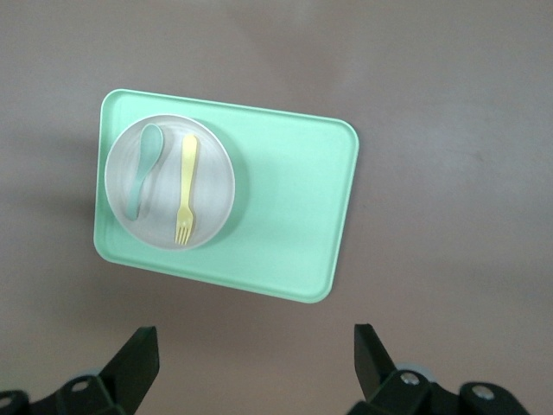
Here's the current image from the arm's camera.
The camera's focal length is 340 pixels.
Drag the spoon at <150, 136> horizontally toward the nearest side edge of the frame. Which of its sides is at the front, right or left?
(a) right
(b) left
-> b
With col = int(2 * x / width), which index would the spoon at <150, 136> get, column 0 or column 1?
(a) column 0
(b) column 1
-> a
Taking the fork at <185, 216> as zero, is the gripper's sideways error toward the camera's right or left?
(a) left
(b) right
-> b
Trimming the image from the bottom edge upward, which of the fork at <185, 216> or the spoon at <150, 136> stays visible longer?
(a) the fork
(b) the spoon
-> b
